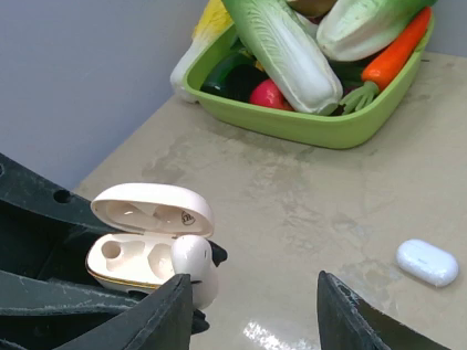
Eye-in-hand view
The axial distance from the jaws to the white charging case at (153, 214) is 3.4 centimeters.
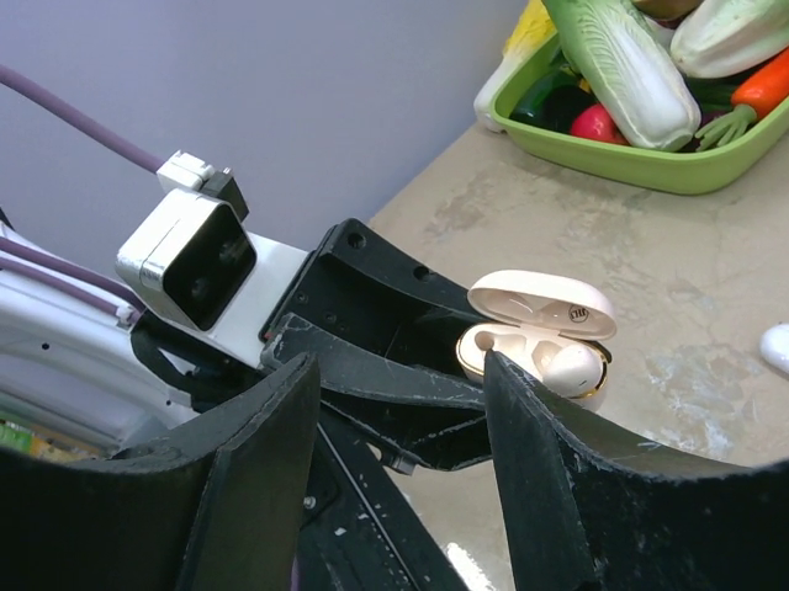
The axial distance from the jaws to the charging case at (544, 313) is 2.7 centimeters.
